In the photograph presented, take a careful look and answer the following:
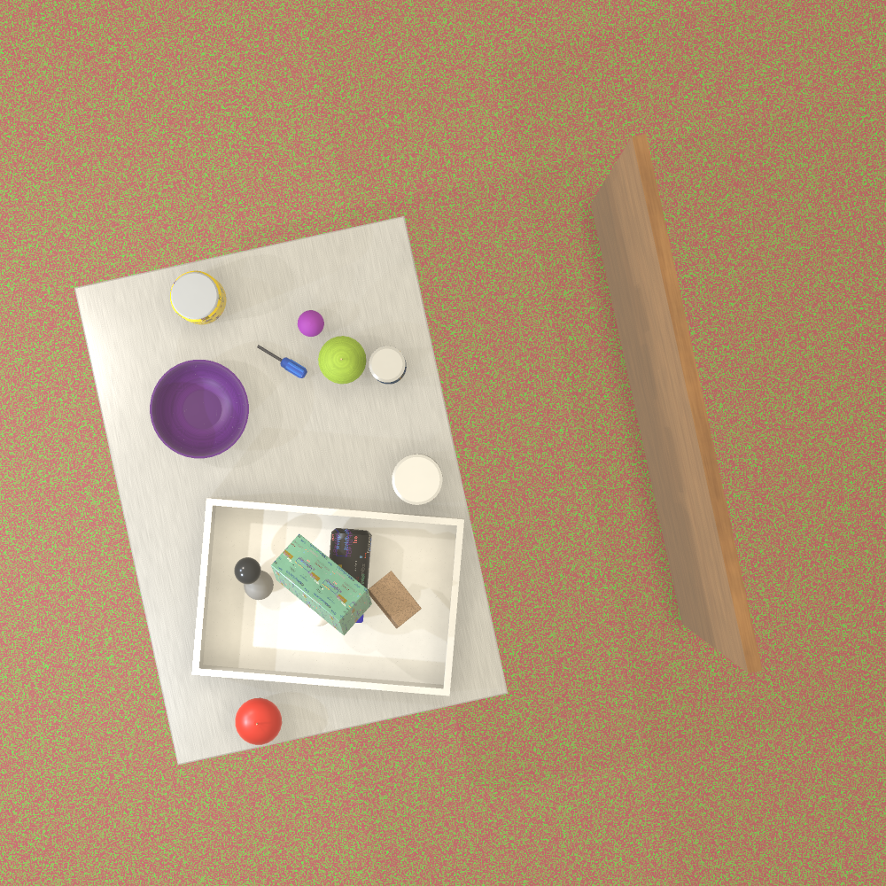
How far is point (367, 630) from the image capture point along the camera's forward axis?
14.451 feet

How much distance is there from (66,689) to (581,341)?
42.71 inches

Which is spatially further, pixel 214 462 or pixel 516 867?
pixel 516 867

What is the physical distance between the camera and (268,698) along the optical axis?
4.408 m

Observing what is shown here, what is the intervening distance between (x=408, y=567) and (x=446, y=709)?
2.617 feet

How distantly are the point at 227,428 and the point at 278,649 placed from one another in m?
0.339

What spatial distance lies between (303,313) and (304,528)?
12.65 inches

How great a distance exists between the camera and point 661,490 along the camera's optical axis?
4.941 meters

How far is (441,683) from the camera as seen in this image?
4.405 m

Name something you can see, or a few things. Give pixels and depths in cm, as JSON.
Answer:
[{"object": "can", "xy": [416, 479], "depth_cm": 429.8}, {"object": "ball", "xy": [260, 586], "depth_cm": 436.1}]

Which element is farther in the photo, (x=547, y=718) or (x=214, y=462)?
(x=547, y=718)

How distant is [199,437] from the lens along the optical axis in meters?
4.400

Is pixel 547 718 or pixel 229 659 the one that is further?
pixel 547 718

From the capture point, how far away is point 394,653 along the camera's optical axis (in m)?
4.405

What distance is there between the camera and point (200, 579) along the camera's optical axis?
14.215 ft

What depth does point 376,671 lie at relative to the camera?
440.5cm

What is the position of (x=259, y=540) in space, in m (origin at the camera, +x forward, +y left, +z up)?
(4.405, 0.274, -0.145)

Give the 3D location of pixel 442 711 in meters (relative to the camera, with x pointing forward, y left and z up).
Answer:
(5.150, 0.001, -0.468)
